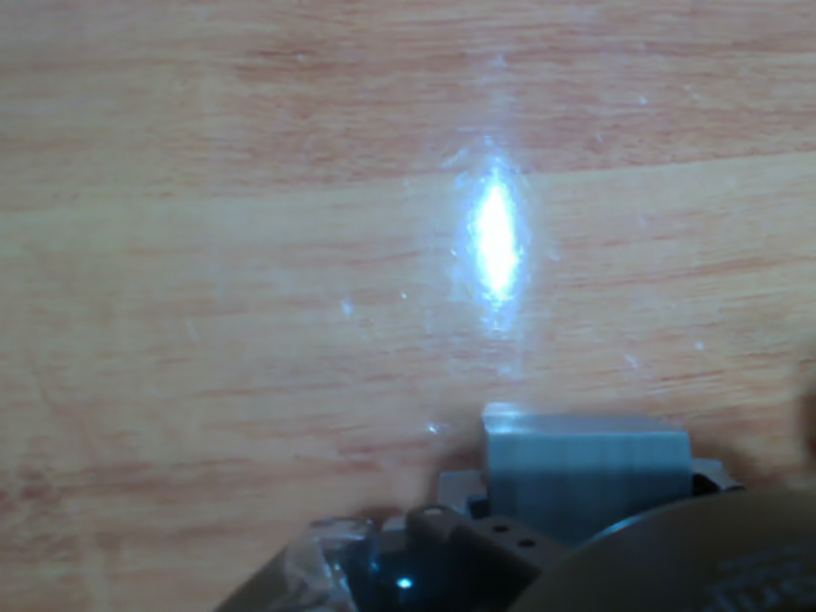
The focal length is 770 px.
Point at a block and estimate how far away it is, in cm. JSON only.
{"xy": [583, 466], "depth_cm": 18.0}
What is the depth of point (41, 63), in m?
0.247
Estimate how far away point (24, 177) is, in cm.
24.6
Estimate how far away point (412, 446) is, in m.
0.236
